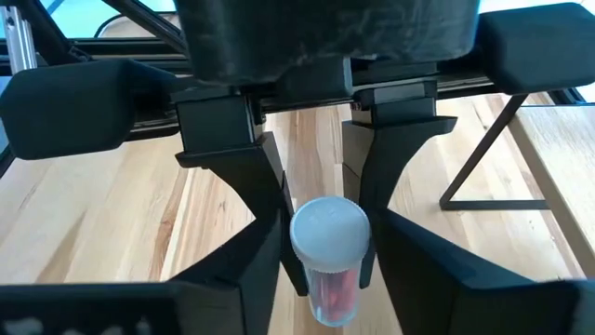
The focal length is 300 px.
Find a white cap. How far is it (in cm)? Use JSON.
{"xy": [329, 228], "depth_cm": 9.8}
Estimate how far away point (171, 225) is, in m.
0.32
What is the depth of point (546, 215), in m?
0.32
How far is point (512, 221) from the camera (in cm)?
31.8
